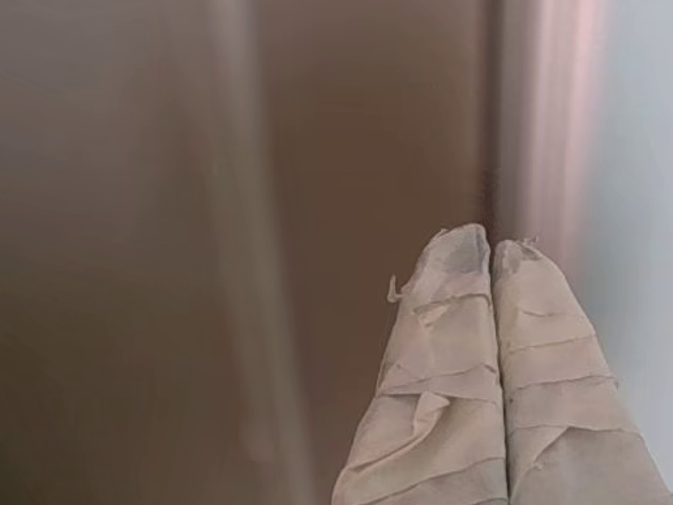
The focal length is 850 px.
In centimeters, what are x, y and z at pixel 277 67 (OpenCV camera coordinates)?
(-1.1, -3.6, 16.9)

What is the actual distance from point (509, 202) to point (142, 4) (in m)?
0.083

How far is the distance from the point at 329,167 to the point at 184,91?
0.106 feet

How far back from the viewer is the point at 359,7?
164 millimetres

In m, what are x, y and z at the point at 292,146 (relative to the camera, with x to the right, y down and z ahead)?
(-0.008, -0.022, 0.177)

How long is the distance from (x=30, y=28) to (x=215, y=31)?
0.111 ft

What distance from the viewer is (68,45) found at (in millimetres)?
166

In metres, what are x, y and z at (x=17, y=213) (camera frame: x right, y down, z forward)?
(-0.066, -0.008, 0.183)

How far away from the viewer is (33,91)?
0.170 metres

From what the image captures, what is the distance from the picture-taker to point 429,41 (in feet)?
0.547

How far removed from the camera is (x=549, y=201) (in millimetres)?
181

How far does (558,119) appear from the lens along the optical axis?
17.2 centimetres

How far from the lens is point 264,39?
0.166 m

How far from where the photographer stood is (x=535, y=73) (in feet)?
0.553

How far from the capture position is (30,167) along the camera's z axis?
0.583 ft
